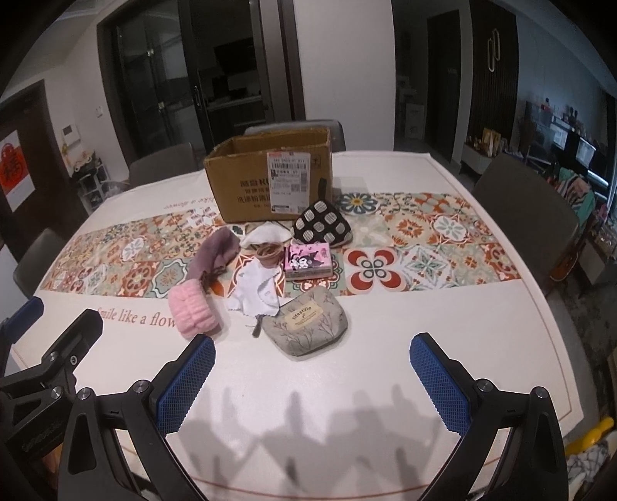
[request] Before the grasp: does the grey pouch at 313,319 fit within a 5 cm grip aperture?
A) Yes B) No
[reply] B
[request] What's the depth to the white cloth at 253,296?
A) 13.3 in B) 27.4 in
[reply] A
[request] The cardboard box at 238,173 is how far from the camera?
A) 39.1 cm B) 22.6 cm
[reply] A
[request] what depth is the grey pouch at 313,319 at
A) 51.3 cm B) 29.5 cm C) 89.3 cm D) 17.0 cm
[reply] B
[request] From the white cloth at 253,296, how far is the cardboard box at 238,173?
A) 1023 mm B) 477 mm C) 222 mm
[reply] C
